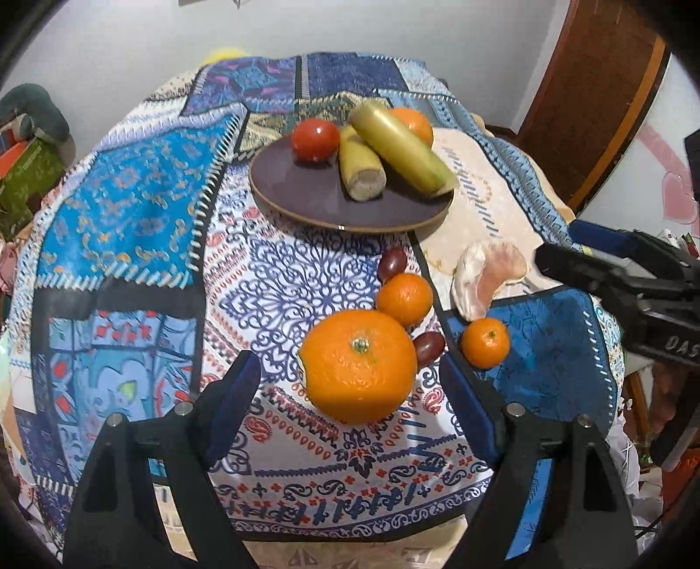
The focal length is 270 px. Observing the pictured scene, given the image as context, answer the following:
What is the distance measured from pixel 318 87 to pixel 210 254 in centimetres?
40.5

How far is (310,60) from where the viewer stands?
438 millimetres

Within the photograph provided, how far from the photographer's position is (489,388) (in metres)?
0.08

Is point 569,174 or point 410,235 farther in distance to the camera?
point 569,174

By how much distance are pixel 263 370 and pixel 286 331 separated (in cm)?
2.9

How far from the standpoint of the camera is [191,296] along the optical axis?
0.569 feet

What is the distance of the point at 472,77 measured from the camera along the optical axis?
4.038ft

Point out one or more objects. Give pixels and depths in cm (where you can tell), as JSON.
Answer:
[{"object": "tomato", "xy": [315, 139], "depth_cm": 22.9}, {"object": "long yellow-green fruit", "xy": [400, 149], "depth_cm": 20.6}, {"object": "peeled pomelo segment", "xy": [486, 273], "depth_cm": 19.0}, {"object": "wooden door", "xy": [599, 92]}, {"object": "cloth-covered table", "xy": [127, 210], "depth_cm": 18.7}, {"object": "orange", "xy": [413, 124]}]

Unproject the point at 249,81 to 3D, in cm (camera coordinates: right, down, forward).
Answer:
(-18.8, -37.1, 36.8)

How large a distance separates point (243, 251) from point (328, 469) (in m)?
0.16

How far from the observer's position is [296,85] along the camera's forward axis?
15.61 inches

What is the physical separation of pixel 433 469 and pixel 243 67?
652 millimetres

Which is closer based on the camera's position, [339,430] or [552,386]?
[339,430]

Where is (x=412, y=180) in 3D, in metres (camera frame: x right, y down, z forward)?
(0.053, -0.087, 0.215)

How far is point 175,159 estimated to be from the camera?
0.790 ft

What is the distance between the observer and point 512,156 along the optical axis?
1.063 ft

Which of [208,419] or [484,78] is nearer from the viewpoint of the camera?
[208,419]

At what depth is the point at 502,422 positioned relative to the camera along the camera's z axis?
65mm
